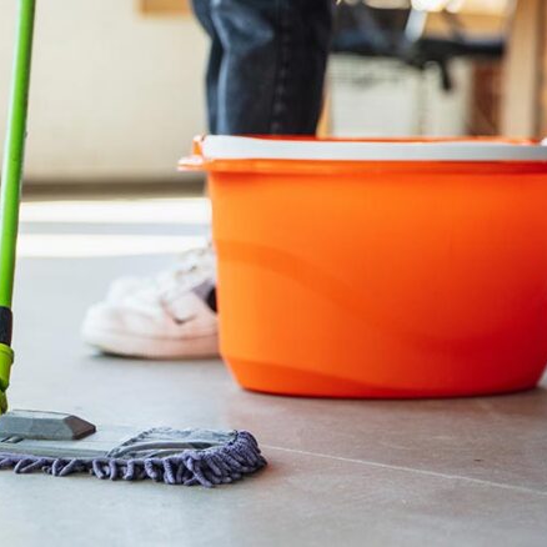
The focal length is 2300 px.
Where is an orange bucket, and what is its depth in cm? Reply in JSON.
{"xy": [387, 262], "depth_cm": 205.3}
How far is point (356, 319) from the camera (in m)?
2.060
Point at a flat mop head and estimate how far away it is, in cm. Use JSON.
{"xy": [0, 443], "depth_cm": 175.7}
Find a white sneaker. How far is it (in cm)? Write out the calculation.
Location: (159, 314)
Edges: (84, 339), (212, 289)
Size in pixels = √((212 − 84)² + (339 − 289)²) = 137 px
Physical size ≈ 14.1 cm
Depth = focal length × physical size / size in pixels = 2300 × 14.1 / 137 = 236.7 cm
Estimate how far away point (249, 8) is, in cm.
229.9
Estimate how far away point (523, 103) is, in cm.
446.3
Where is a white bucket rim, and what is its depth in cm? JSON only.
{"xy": [386, 151], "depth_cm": 201.1}
